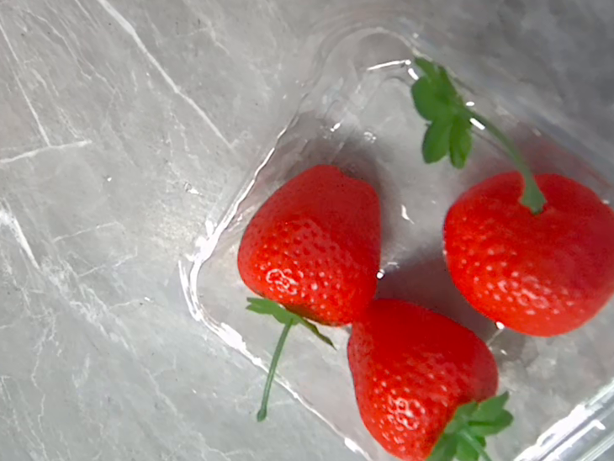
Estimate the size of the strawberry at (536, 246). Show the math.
Real size: about 3.8 cm
Edges: (476, 310), (590, 190)
Apparent size = sqrt((590 - 476)^2 + (310 - 190)^2) = 166 px
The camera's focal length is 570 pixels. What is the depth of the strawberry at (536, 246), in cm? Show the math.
Depth = focal length * real size / apparent size = 570 * 3.8 / 166 = 13.0 cm
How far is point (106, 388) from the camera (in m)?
0.242
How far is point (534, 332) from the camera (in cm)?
13.8
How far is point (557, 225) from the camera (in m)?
0.131
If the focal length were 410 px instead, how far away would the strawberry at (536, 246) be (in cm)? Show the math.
Depth = focal length * real size / apparent size = 410 * 3.8 / 166 = 9.4 cm
